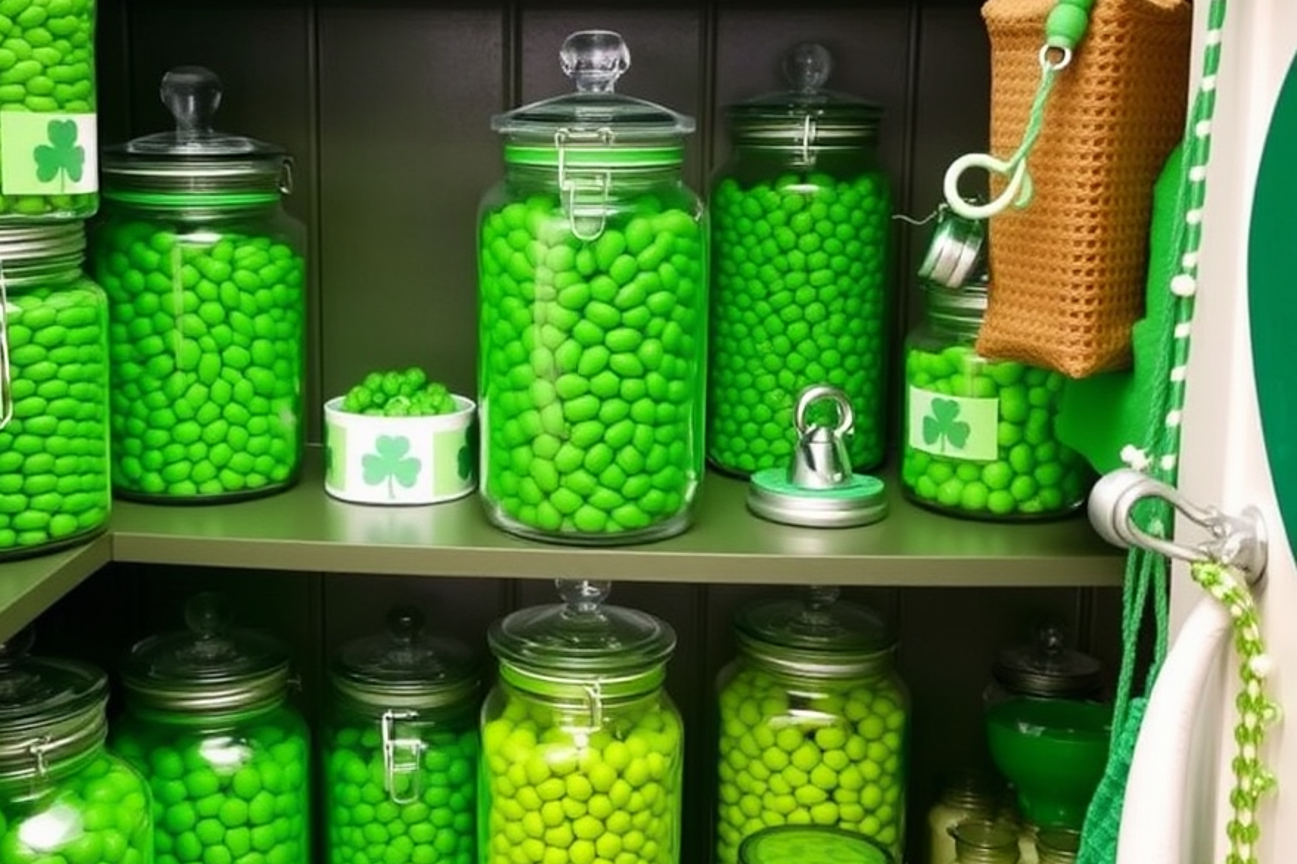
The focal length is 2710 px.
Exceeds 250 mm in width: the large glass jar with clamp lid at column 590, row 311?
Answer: no
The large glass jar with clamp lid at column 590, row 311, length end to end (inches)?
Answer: 11 in or so.
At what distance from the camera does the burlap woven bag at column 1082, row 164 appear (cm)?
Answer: Roughly 138 cm from the viewpoint.
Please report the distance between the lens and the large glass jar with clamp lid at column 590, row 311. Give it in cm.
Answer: 151 cm, roughly.
